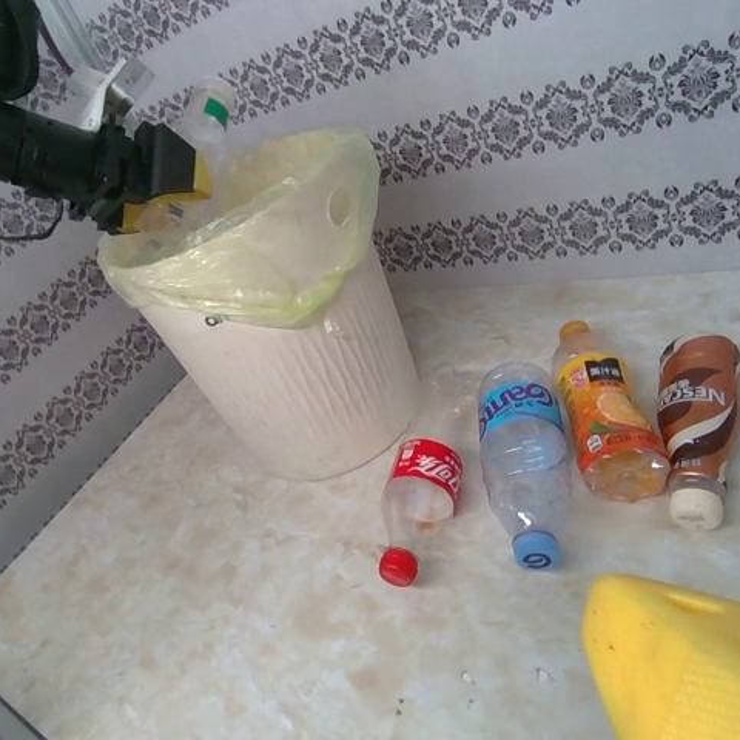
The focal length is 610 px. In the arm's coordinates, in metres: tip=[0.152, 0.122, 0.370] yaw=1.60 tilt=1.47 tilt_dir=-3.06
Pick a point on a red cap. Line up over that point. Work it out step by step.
Red cap: at (396, 566)
Spot straight below the gripper: below the image
Error right in the image ≈ -0.047 m
Error up in the image ≈ 0.266 m
Image right, in the arm's axes = (cos(yaw), sin(yaw)) = (cos(1.60), sin(1.60)) = (-0.029, 1.000)
Image up, in the arm's axes = (-sin(yaw), cos(yaw)) = (-1.000, -0.029)
Move = error right × image right + error up × image up = -0.047 × (-0.029, 1.000) + 0.266 × (-1.000, -0.029) = (-0.265, -0.055) m
Target = tip + move = (0.152, 0.122) + (-0.265, -0.055) = (-0.113, 0.067) m
Distance to move = √((-0.265)² + (-0.055)²) = 0.271 m
Lined up to begin with (within 0.02 m)? 0.271 ≥ 0.02, so no
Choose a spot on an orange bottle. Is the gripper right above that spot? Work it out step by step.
Orange bottle: at (623, 461)
Spot straight below the gripper: below the image
Error right in the image ≈ 0.141 m
Error up in the image ≈ 0.291 m
Image right, in the arm's axes = (cos(yaw), sin(yaw)) = (cos(1.60), sin(1.60)) = (-0.029, 1.000)
Image up, in the arm's axes = (-sin(yaw), cos(yaw)) = (-1.000, -0.029)
Move = error right × image right + error up × image up = 0.141 × (-0.029, 1.000) + 0.291 × (-1.000, -0.029) = (-0.295, 0.133) m
Target = tip + move = (0.152, 0.122) + (-0.295, 0.133) = (-0.143, 0.255) m
Distance to move = √((-0.295)² + 0.133²) = 0.324 m
Lined up (within 0.02 m)? 0.324 ≥ 0.02, so no
